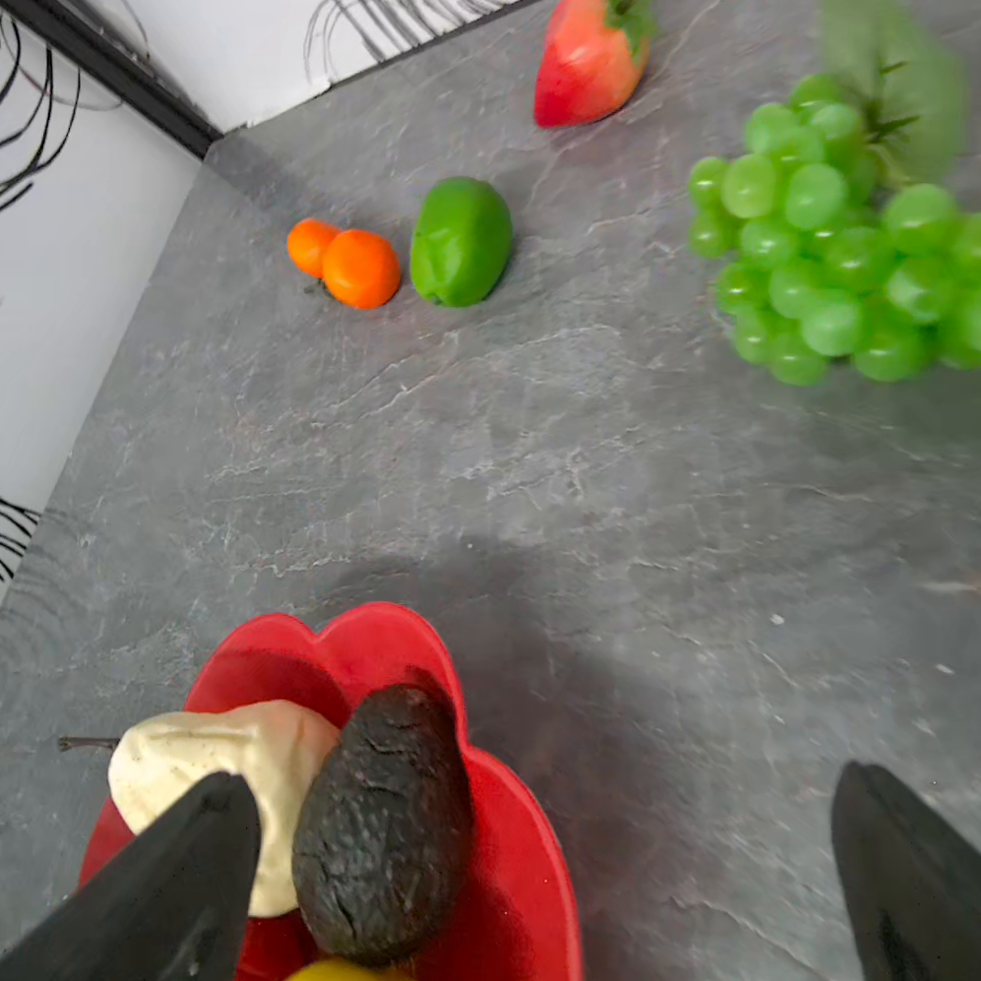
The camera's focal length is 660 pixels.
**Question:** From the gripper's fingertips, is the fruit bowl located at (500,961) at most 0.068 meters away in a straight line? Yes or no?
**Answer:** No

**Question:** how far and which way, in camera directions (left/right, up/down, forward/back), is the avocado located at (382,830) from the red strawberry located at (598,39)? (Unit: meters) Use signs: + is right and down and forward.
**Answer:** -0.077, +0.290, -0.112

